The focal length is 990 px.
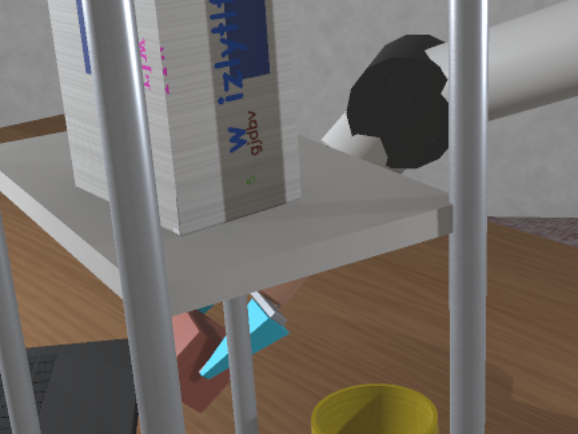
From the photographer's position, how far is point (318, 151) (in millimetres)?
511

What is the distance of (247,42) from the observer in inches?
15.90

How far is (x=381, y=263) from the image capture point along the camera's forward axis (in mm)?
1148

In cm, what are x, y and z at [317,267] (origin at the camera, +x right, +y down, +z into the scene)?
(1.1, 2.0, 39.5)

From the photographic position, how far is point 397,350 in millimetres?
945

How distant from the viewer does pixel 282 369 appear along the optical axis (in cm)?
92.6

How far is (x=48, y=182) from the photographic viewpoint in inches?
19.27

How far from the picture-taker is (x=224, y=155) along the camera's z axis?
1.346 ft

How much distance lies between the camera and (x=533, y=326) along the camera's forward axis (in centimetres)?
97.3

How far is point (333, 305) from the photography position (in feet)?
3.448
